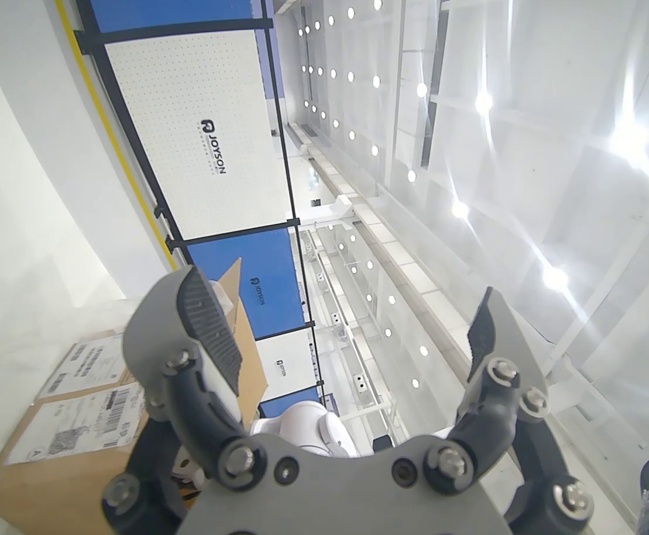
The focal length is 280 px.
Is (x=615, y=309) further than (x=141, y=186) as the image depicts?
Yes

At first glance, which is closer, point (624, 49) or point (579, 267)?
point (624, 49)

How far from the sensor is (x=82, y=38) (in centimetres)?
164.6

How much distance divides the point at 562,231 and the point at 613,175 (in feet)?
3.265

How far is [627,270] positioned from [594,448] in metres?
2.717

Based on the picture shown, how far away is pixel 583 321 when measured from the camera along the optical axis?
11.989 ft

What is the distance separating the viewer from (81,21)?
1.616 metres

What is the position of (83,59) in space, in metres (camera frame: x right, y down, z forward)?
(-1.470, -1.263, 1.678)

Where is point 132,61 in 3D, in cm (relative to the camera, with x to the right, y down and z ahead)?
(-121.6, -129.8, 177.0)

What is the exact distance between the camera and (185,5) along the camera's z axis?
5.414ft

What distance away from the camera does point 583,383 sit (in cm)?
365.7

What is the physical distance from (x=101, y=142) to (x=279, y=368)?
321.5 cm

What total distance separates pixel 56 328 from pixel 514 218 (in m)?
5.580

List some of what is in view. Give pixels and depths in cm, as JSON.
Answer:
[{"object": "box", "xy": [68, 432], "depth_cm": 26.7}]

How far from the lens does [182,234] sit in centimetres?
254.2

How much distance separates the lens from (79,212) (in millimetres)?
1470

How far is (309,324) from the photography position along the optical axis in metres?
3.611

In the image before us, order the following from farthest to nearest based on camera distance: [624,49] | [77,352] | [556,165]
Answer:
[556,165], [624,49], [77,352]
